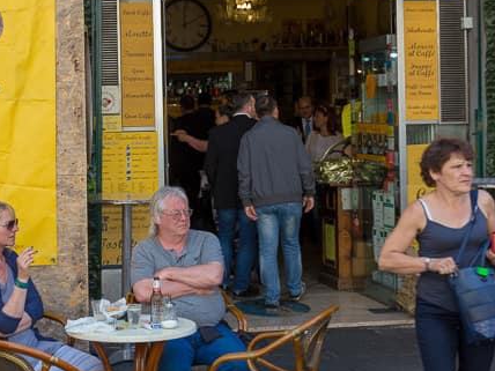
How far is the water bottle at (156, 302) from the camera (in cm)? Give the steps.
Endpoints: (156, 277), (156, 328)
True span ≈ 24.3 cm
Span in the image = 328 - 277 = 51 px
Focal length ≈ 980 px
Distance = focal length · true span / span in the image = 980 · 24.3 / 51 = 466.9 cm
